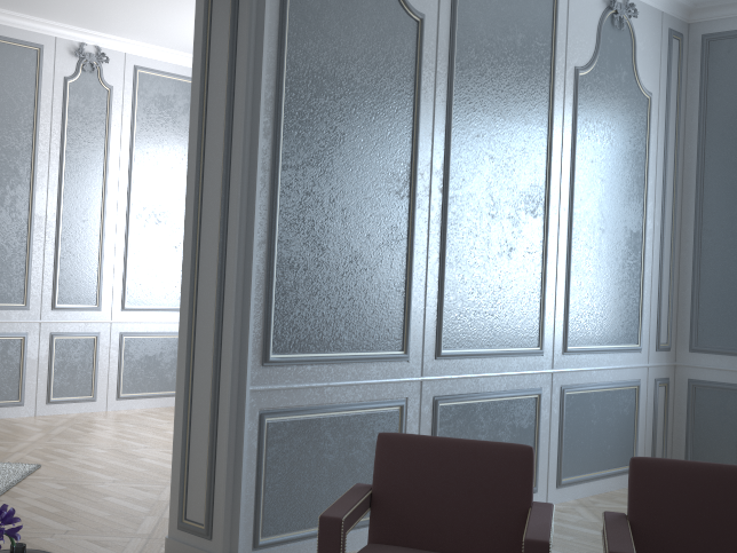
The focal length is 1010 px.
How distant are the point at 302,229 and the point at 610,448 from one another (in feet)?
8.50

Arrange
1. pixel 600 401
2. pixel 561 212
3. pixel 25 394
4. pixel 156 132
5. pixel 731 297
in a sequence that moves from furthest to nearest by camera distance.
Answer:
pixel 156 132
pixel 25 394
pixel 731 297
pixel 600 401
pixel 561 212

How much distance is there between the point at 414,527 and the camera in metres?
2.88

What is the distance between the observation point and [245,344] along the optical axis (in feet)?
11.7

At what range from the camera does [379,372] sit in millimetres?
4095

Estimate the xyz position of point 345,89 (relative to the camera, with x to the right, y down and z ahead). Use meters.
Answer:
(-0.09, -0.72, 3.89)

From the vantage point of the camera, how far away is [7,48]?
6.69 metres

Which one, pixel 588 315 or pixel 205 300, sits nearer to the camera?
pixel 205 300

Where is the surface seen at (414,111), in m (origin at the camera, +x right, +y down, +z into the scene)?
(0.19, -0.68, 4.20)

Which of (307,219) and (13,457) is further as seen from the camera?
(13,457)

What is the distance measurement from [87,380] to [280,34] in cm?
435

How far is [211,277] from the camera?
11.9ft

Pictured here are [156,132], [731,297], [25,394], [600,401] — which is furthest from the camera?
[156,132]

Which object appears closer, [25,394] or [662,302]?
[662,302]

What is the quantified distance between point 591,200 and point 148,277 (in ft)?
12.1

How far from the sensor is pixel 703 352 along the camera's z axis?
235 inches

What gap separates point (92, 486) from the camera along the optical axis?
4873mm

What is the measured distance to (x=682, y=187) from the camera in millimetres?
6082

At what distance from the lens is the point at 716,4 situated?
5.90 metres

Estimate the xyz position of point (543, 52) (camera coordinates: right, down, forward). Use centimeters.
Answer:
(84, -108, 492)

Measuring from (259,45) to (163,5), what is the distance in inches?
121

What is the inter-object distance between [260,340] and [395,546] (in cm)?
104

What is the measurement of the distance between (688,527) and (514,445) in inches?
19.2
